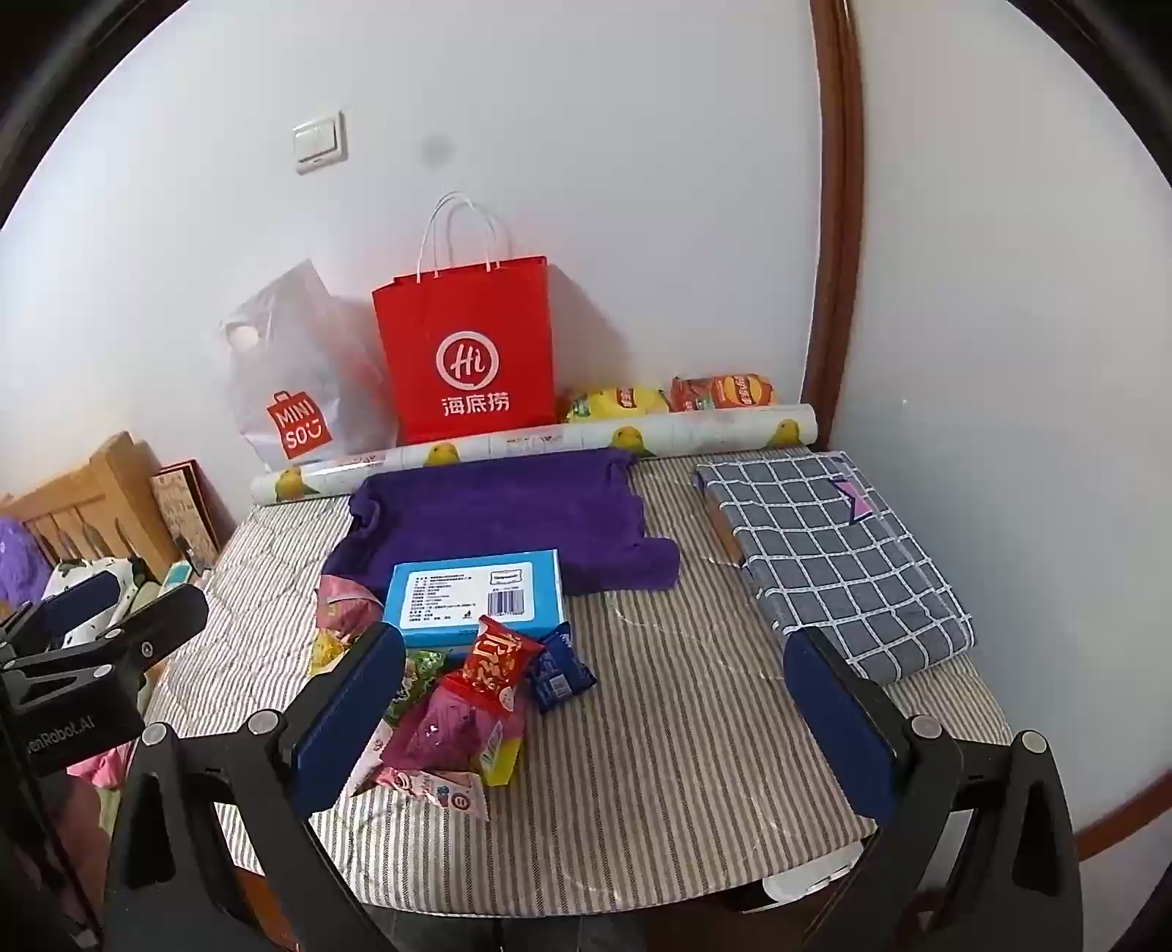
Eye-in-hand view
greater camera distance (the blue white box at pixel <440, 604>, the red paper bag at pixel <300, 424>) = The red paper bag.
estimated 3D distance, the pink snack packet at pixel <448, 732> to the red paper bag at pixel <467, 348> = 45.9 cm.
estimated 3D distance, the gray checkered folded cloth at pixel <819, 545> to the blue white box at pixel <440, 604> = 38.5 cm.
